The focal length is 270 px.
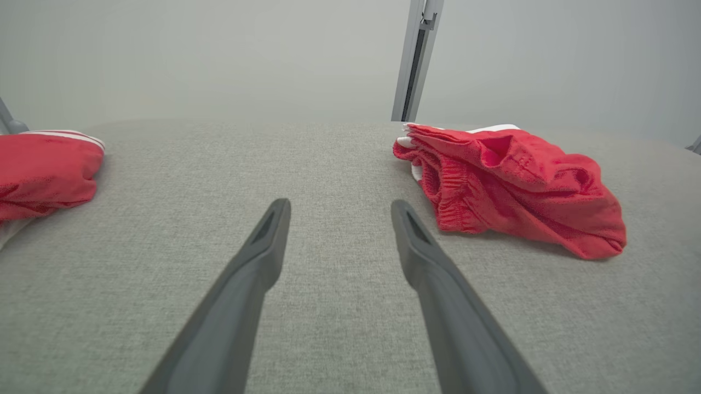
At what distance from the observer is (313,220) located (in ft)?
0.719

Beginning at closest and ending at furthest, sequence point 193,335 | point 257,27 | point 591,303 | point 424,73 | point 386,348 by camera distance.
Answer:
point 193,335, point 386,348, point 591,303, point 257,27, point 424,73

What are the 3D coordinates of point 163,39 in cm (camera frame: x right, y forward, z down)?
(-41.0, 57.6, -32.9)

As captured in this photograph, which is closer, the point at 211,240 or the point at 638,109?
the point at 211,240

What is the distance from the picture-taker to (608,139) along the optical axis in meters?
0.418

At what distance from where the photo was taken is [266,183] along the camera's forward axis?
25.6 centimetres

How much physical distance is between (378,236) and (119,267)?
18.2cm

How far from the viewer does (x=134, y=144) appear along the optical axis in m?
0.320

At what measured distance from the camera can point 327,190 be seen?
25.1cm

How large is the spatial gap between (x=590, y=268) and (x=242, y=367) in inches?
9.67

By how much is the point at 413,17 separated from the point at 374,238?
600 millimetres

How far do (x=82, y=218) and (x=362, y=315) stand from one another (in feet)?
0.779

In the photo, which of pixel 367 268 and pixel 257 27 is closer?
pixel 367 268

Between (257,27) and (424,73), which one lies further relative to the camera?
(424,73)

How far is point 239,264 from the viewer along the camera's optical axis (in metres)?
0.073

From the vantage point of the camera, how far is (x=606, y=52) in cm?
65.9

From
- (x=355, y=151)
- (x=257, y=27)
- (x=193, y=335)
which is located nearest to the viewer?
(x=193, y=335)

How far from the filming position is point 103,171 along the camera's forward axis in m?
0.267

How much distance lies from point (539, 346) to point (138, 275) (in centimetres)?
25.4

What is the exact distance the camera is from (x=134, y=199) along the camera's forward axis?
23.1 centimetres

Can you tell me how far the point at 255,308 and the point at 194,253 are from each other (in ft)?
0.478

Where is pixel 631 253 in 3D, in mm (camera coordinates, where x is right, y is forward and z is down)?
(232, 210, 53)

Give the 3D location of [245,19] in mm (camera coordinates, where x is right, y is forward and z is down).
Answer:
(-225, 572, -365)
